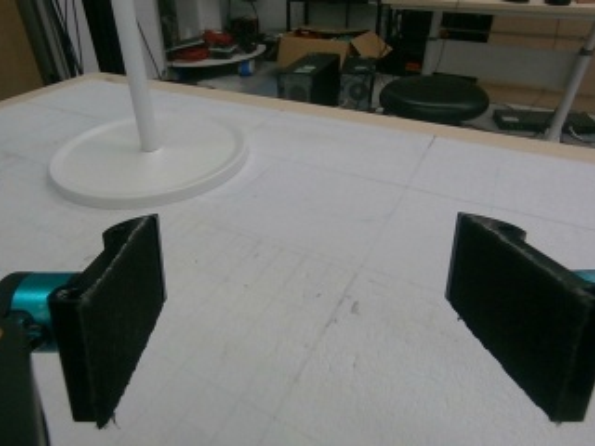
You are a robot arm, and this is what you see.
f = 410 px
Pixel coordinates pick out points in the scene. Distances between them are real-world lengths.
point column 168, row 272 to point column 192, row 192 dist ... 0.104 m
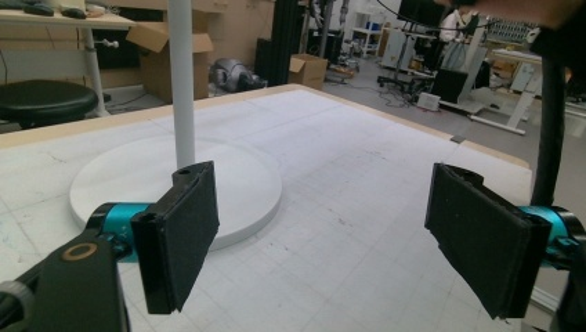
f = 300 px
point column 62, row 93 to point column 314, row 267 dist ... 1.223 m
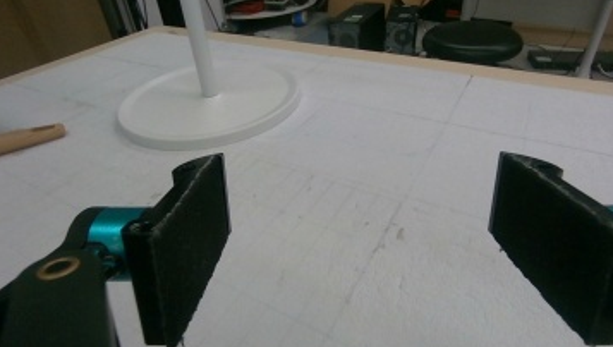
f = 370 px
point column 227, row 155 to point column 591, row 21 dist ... 1.968 m
